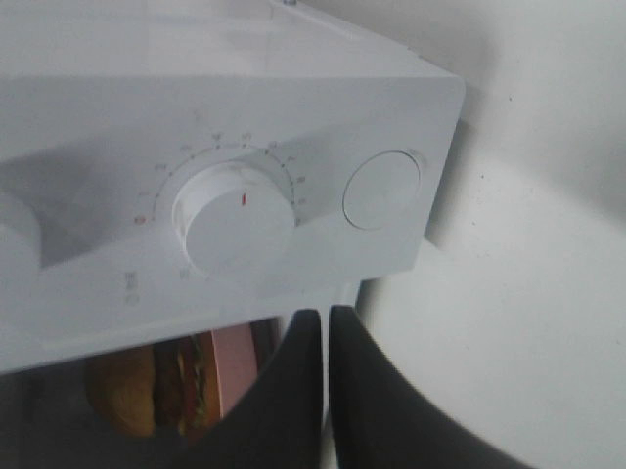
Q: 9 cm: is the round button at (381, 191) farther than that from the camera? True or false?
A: True
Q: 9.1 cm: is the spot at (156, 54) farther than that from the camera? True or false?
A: True
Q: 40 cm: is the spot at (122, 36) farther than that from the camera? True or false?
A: False
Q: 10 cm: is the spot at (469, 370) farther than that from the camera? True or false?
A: True
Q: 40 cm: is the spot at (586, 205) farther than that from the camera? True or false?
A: False
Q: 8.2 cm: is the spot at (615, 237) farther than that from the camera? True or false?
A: True
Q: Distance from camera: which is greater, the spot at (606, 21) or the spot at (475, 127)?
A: spot at (475, 127)
